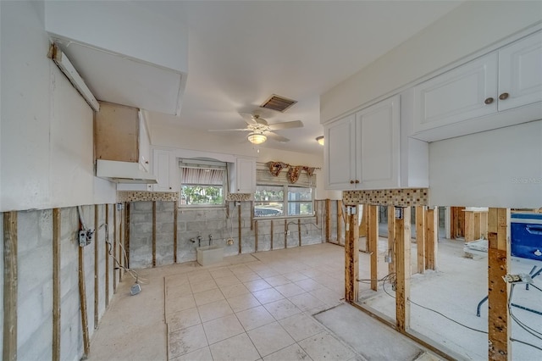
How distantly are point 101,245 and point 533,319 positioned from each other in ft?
16.2

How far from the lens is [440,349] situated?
1.87 meters

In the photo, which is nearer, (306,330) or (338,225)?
(306,330)

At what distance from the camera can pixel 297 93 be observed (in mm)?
2684

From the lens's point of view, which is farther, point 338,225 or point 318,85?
point 338,225

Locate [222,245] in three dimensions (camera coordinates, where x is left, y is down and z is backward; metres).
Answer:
(1.13, 1.51, -4.89)

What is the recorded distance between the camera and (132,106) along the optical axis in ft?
6.88

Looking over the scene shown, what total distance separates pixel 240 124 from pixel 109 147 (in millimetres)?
2196

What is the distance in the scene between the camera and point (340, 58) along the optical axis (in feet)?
6.63

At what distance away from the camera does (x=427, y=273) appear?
147 inches

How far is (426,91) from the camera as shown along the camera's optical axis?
163 centimetres

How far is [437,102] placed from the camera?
156 centimetres

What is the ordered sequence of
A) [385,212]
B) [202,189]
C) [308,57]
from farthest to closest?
[385,212], [202,189], [308,57]

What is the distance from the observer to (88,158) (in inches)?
73.2

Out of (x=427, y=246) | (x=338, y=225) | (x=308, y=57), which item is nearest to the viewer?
(x=308, y=57)

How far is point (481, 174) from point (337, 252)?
4.04m

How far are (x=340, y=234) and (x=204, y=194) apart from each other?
4.16m

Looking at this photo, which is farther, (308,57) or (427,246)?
(427,246)

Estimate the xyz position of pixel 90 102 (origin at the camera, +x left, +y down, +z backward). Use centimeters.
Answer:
(155, -67, -181)

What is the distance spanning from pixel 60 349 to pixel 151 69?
2.06 m

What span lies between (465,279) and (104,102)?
557 cm

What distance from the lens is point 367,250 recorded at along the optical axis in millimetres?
5148

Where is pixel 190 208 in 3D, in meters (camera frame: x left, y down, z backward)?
(1.78, 0.62, -4.62)
